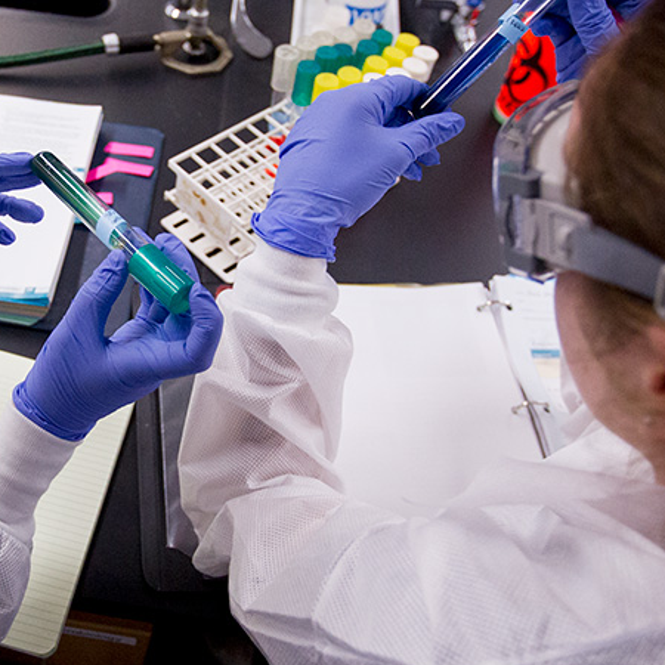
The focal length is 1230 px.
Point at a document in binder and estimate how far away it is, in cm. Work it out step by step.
Position in the image: (445, 386)
Edge pixels: (345, 486), (551, 285)
Apparent size = sqrt((551 - 345)^2 + (486 - 285)^2) = 288 px
Actual size ≈ 22.2 cm
Depth = focal length * actual size / apparent size = 1230 * 22.2 / 288 = 94.8 cm
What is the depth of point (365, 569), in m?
0.718
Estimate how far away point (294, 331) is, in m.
0.824
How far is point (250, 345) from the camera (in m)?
0.827
